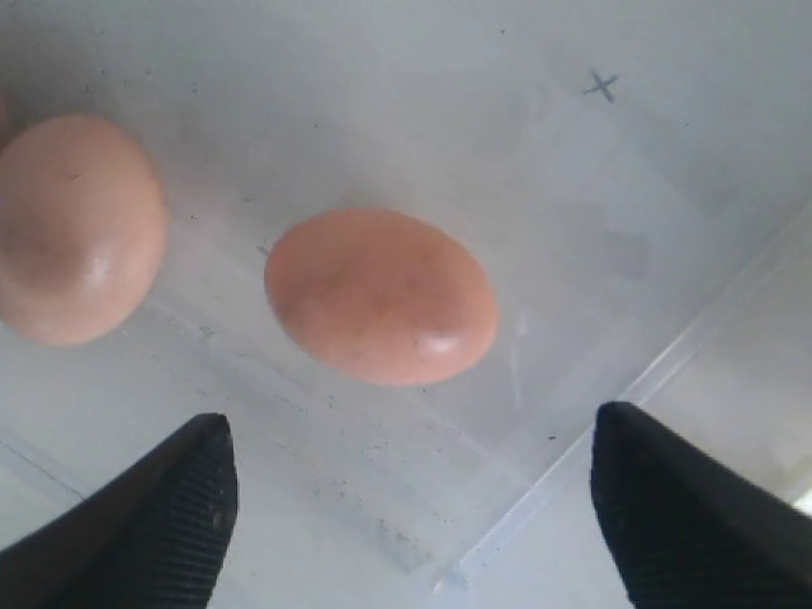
**Question:** Where along the depth axis is the brown egg @ (83, 215), counting from the camera, in cm? Leave out the unit.
**Answer:** 14.3

**Question:** What two moves in the plane at right angles to the fingers would put the TCP in line with the brown egg @ (83, 215), in cm? Leave out the unit. Use signs: + is right and down.
**Answer:** -7.4, -3.7

